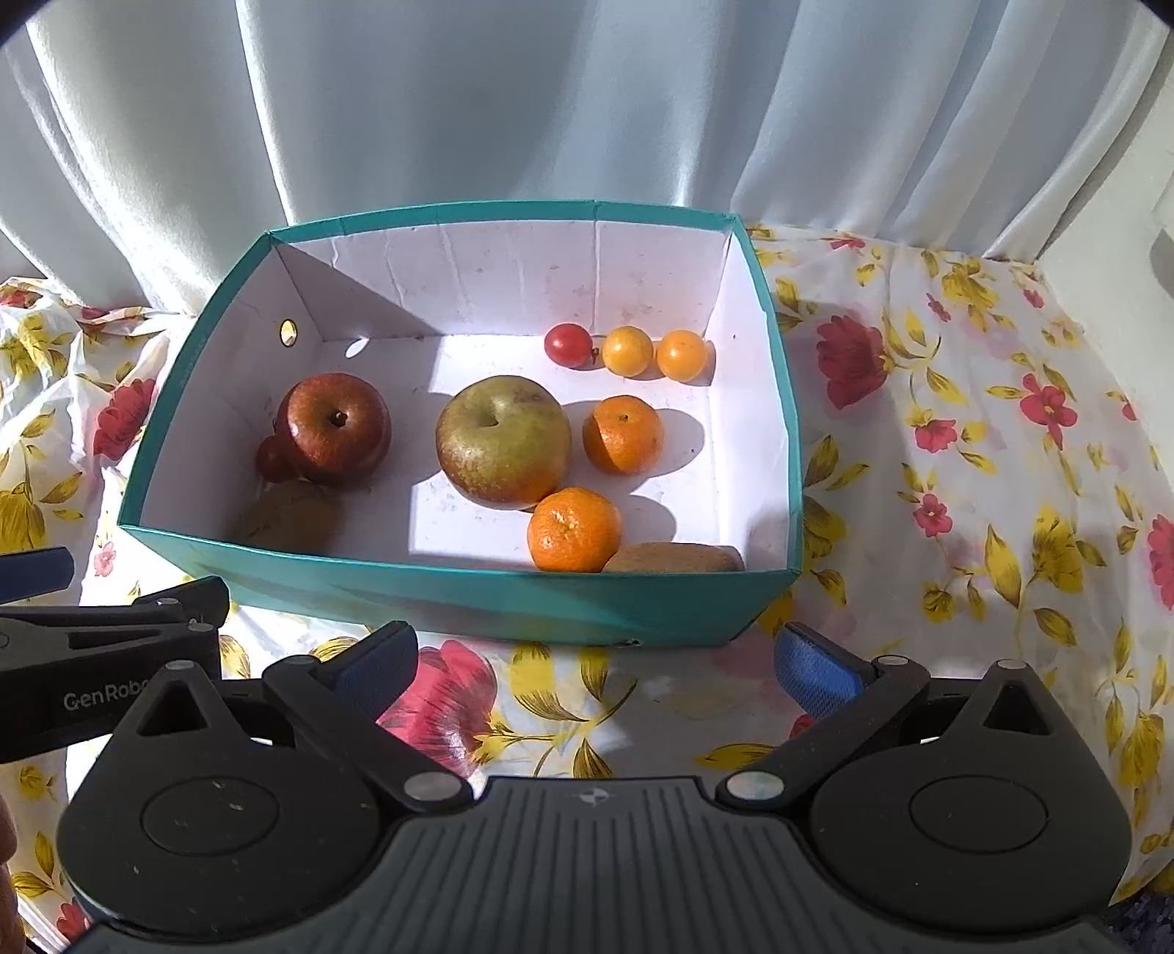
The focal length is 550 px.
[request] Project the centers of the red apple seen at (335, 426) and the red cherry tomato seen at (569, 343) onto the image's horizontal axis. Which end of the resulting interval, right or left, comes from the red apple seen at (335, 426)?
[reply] Left
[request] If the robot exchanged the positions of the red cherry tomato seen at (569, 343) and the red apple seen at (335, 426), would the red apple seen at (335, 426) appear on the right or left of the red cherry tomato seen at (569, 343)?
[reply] Right
